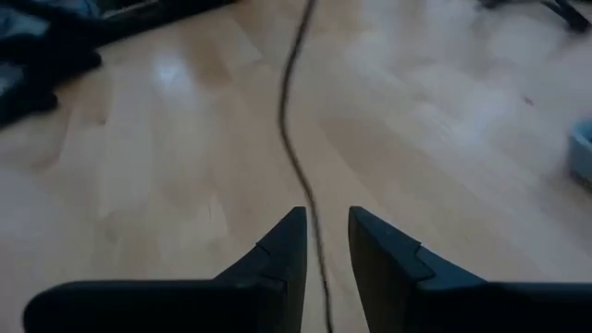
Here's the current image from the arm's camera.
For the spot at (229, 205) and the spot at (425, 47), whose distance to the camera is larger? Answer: spot at (425, 47)
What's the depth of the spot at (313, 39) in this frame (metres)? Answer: 0.342
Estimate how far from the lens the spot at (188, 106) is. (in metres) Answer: 0.289
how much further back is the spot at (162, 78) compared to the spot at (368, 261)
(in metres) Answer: 0.260
